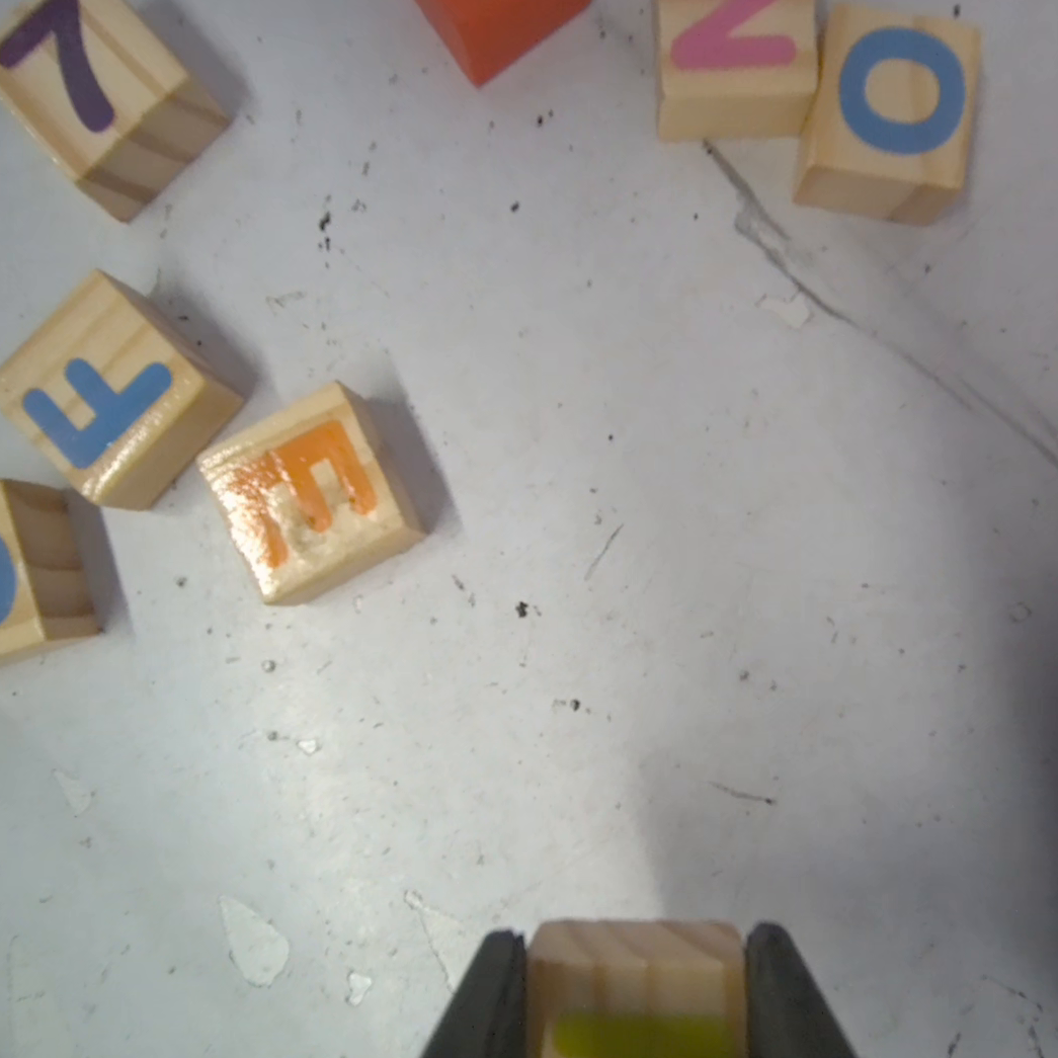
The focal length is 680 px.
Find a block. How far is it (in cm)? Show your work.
Pixel: (75, 64)
Edge pixels: (41, 144), (157, 38)
Apparent size = sqrt((157 - 41)^2 + (144 - 38)^2) = 157 px
Physical size: about 2.8 cm
Distance = focal length * physical size / apparent size = 680 * 2.8 / 157 = 12.1 cm
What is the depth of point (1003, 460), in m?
0.144
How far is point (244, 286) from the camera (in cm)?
14.0
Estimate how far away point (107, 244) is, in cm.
14.0
